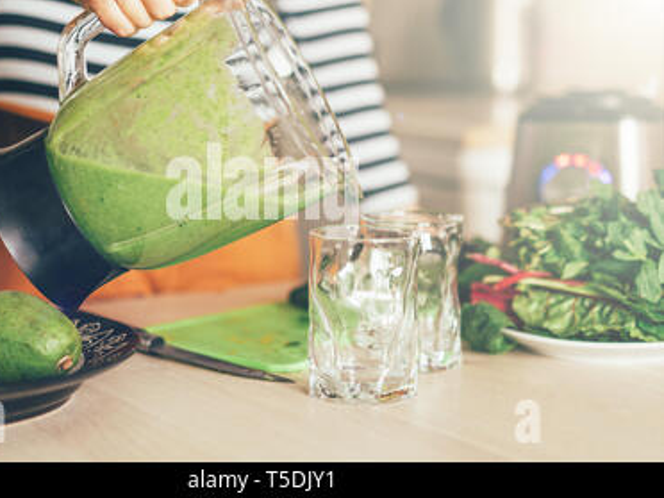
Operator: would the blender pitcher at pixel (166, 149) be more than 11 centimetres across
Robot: Yes
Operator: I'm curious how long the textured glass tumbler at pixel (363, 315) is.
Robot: 11.7 centimetres.
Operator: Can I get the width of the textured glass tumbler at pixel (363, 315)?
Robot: The textured glass tumbler at pixel (363, 315): about 6.9 centimetres.
